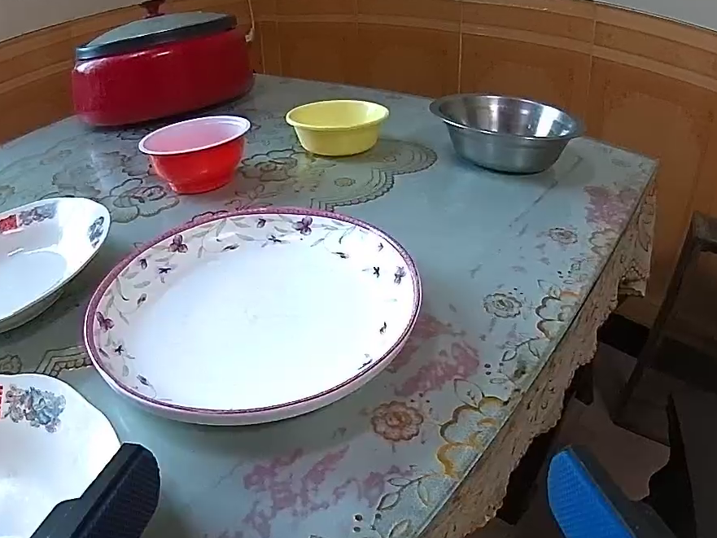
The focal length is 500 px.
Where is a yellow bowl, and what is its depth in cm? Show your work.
Pixel: (330, 129)
Edges: (293, 128), (379, 128)
Span in pixels = 379 - 293 = 86 px
Physical span ≈ 9.5 cm
Depth = focal length × physical span / span in pixels = 500 × 9.5 / 86 = 55.2 cm
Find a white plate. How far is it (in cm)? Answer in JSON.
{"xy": [243, 316], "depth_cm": 31.8}
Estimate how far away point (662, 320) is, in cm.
107.5
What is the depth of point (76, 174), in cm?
57.1
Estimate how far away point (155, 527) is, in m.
0.205
